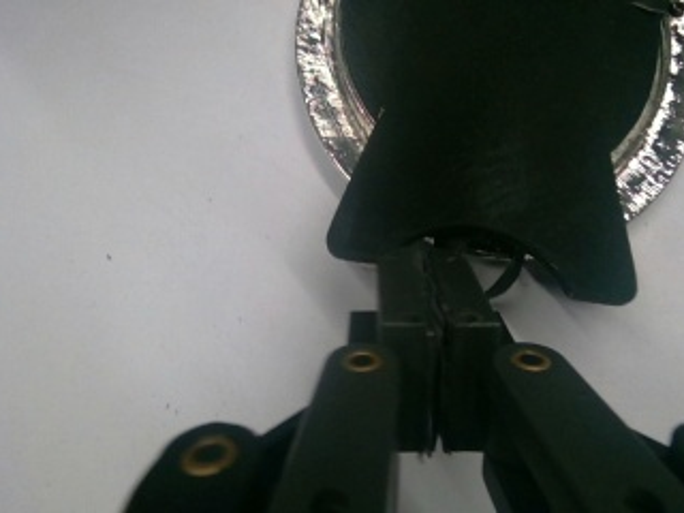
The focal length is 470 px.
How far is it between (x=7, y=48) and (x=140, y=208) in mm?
76

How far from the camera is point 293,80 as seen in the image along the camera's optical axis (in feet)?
0.479

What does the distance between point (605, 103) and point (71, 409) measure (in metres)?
0.159

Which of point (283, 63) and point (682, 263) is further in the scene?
point (283, 63)

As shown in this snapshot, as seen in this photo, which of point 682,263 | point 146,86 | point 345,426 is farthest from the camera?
point 146,86

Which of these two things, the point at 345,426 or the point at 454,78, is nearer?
the point at 345,426

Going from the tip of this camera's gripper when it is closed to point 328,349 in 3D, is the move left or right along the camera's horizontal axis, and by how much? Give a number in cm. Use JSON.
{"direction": "left", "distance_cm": 2.1}

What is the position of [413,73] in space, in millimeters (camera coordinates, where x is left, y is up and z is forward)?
(-21, 52, 131)

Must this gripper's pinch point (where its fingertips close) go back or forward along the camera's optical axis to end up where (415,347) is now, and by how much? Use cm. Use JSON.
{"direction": "back", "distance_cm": 4.0}

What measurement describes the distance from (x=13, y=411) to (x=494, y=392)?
0.105 m

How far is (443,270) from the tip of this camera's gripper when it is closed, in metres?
0.025

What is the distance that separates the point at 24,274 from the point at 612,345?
0.148 metres

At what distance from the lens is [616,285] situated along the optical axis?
9.8 centimetres

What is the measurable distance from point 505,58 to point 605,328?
0.261 feet

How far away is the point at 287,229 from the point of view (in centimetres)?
12.5

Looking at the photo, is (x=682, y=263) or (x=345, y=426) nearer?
(x=345, y=426)

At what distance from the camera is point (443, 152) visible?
10.4 centimetres

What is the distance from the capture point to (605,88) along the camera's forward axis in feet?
0.426

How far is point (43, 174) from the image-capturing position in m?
0.133

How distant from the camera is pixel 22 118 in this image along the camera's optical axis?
5.56 inches

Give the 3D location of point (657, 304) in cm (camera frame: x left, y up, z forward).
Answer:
(-8.2, -1.3, 11.4)

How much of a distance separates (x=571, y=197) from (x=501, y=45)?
53 millimetres

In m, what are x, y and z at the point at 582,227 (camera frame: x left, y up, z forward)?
(-0.055, 0.007, 0.103)

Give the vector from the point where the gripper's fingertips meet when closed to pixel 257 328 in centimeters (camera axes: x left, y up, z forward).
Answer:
(3.8, -1.1, 0.3)

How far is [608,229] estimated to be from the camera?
9.9 cm

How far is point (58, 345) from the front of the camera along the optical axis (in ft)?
0.373

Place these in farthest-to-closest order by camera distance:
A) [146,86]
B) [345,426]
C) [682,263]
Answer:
[146,86] > [682,263] > [345,426]
